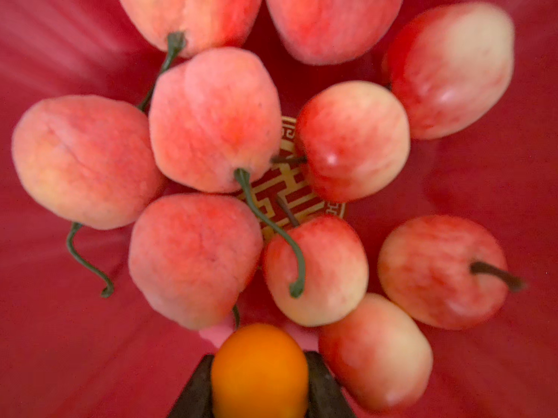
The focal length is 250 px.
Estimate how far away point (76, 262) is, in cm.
10.2
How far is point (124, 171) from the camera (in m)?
0.074
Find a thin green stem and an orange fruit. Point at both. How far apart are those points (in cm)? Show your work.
Thin green stem: pixel (77, 225), depth ≈ 8.4 cm
Orange fruit: pixel (260, 369), depth ≈ 7.4 cm
Offset across the image ≈ 7.2 cm
Depth offset = 8.4 - 7.4 = 1.0 cm
Total distance = √(offset across the image² + depth offset²) = √(7.2² + 1.0²) = 7.3 cm
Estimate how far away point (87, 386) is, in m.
0.093
